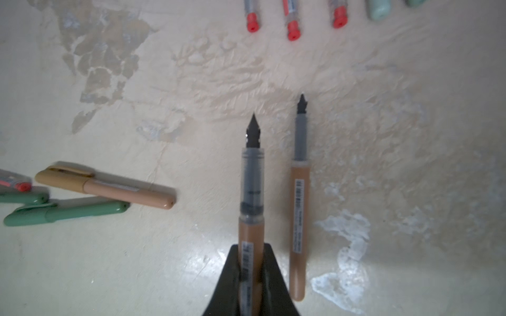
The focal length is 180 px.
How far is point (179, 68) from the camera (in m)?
0.14
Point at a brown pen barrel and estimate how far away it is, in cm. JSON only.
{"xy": [99, 188], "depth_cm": 14.6}
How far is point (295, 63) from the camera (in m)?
0.12
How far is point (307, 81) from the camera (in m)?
0.12
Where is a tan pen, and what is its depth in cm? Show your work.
Position in the image: (299, 179)
Opposite edges: (298, 300), (301, 96)
Span in the image = √((301 - 298)² + (300 - 96)²) = 204 px
Physical span ≈ 12.2 cm
Depth = focal length · physical span / span in the image = 180 · 12.2 / 204 = 10.8 cm
